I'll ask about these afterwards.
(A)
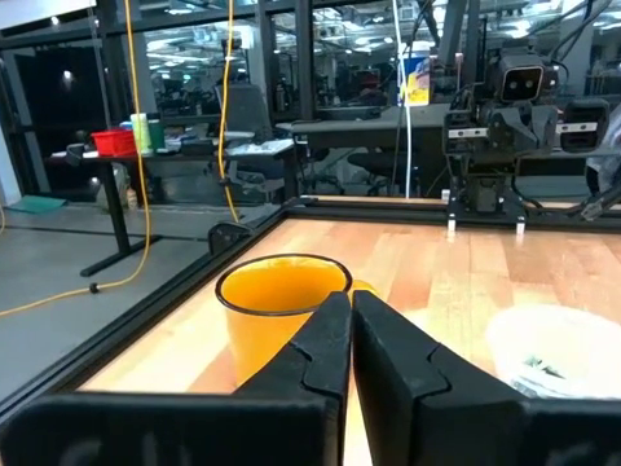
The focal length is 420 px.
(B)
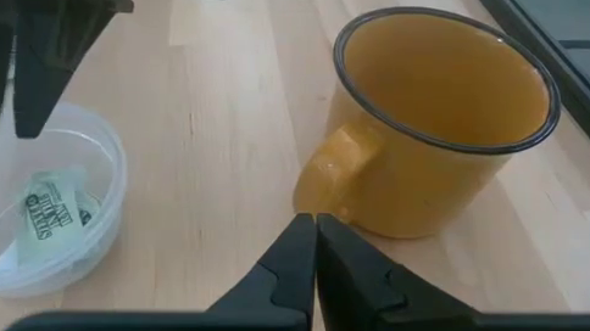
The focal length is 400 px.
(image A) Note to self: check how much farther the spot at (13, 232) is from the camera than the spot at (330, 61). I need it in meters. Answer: Around 2.65 m
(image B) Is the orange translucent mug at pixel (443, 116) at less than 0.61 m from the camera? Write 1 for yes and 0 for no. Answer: 1
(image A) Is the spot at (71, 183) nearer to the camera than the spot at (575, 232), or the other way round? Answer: The spot at (575, 232)
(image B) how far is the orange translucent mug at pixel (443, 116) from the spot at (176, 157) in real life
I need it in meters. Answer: Around 0.18 m
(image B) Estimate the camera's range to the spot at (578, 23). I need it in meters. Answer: Around 2.37 m
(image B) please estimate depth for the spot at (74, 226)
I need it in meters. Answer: Around 0.21 m
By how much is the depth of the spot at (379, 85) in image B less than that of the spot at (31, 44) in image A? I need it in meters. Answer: 3.84 m
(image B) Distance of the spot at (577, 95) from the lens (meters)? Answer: Around 0.35 m
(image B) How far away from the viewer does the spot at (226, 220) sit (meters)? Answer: Around 0.24 m
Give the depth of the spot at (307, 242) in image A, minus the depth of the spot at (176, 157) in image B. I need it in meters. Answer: 0.45 m
